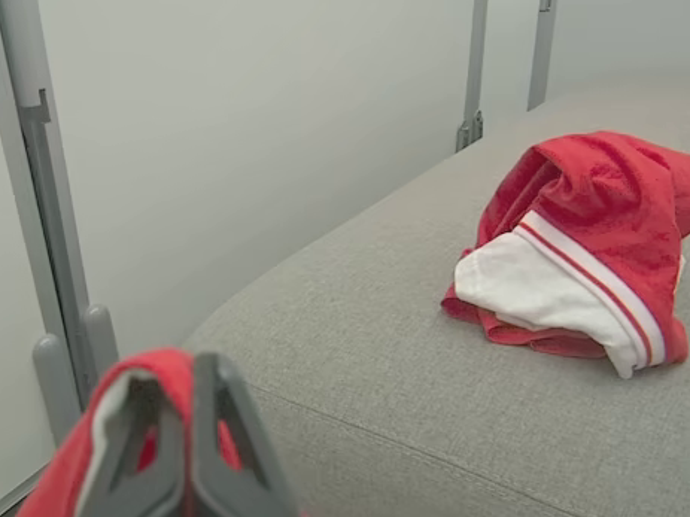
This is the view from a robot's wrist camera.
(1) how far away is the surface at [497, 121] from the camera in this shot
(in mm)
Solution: Measured from the camera, the surface at [497, 121] is 1654mm away.
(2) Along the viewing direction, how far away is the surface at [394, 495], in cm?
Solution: The camera is separated from the surface at [394, 495] by 46.4cm.
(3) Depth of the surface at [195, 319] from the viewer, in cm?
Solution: The surface at [195, 319] lies at roughly 101.5cm from the camera.
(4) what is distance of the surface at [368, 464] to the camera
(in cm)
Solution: From the lens, the surface at [368, 464] is about 47.6cm away.
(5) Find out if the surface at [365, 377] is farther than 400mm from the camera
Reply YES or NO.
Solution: YES
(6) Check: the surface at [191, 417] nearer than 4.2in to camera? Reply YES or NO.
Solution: YES
